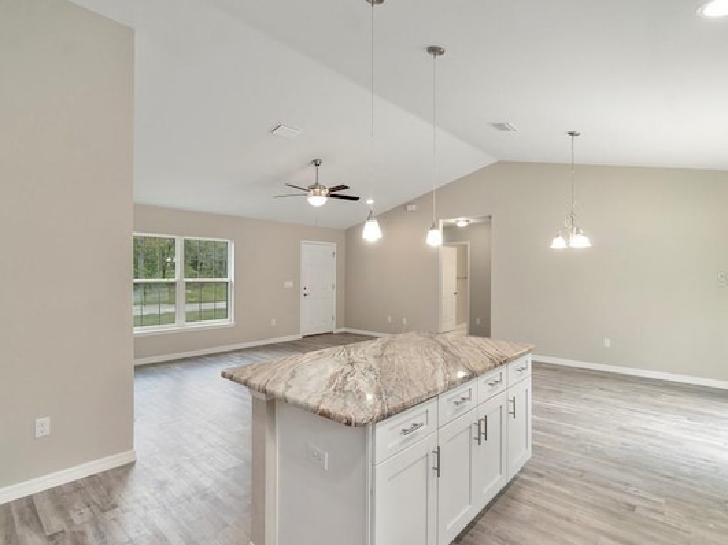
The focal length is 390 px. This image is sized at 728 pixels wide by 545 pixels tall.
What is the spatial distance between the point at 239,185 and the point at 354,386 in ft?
15.6

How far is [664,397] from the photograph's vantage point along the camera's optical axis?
15.1ft

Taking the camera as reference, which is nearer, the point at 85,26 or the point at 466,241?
the point at 85,26

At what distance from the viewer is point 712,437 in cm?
352

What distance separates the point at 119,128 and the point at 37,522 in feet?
8.45

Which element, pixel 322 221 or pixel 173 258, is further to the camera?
pixel 322 221

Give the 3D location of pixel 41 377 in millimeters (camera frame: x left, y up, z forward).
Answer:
(2104, -685, 2515)

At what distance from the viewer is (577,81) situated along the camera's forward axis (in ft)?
9.66

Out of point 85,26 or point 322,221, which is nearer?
point 85,26

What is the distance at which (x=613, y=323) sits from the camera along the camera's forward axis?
223 inches

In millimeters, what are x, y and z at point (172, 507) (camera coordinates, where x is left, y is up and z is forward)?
(1165, -1426, 2341)

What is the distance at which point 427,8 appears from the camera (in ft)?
7.73

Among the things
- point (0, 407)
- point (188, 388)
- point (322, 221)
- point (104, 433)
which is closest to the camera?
point (0, 407)

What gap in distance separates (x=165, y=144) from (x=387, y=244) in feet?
16.3

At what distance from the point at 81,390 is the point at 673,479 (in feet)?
13.7

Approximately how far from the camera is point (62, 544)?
2.00 m

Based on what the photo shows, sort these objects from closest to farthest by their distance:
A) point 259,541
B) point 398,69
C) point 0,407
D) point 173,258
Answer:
point 259,541 < point 0,407 < point 398,69 < point 173,258

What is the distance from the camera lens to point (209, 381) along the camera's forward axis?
501 centimetres

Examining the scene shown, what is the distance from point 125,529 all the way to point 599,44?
389cm

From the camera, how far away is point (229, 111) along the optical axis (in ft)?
13.1

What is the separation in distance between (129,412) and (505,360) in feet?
8.91

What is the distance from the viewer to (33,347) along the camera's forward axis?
249cm

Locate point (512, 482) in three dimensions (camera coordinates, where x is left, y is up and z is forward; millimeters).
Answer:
(-1015, -1448, 2713)
